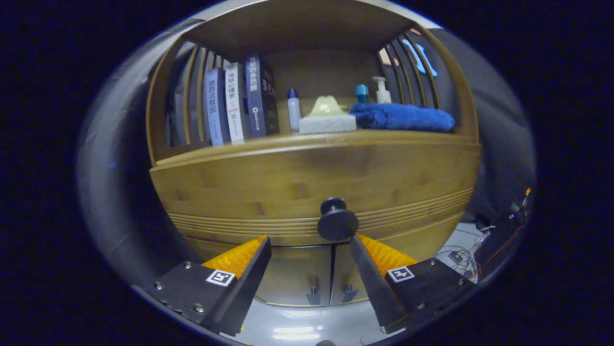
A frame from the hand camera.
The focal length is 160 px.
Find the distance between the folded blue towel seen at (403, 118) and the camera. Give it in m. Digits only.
0.184
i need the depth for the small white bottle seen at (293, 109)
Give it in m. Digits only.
0.359
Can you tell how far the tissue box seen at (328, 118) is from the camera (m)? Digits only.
0.167
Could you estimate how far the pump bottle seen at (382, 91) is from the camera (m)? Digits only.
0.343
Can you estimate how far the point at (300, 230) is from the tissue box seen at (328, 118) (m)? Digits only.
0.146
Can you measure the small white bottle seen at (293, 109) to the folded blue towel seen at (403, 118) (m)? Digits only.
0.268
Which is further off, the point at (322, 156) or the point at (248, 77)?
point at (248, 77)
